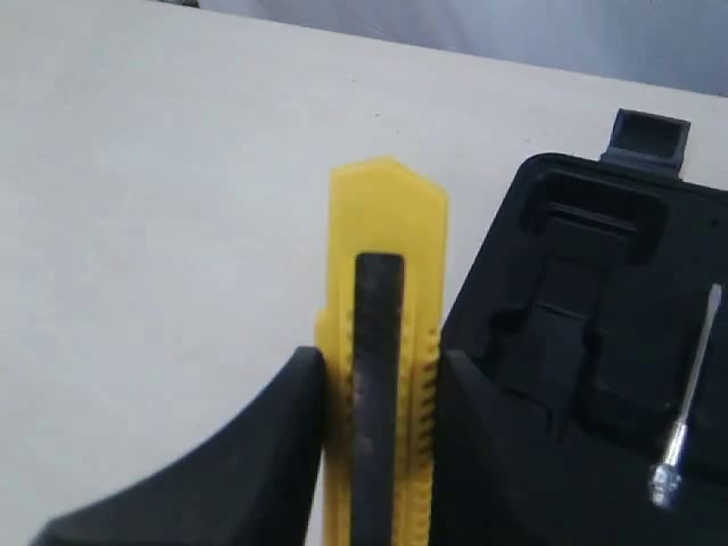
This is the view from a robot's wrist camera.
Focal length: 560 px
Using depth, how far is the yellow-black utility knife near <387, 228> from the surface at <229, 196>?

That's roughly 20.1 centimetres.

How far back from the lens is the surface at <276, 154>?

About 30.2 centimetres from the camera.

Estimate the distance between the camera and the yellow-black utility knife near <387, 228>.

10.7 centimetres or so.

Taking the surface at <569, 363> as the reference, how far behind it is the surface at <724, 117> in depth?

About 6.1 centimetres further away.

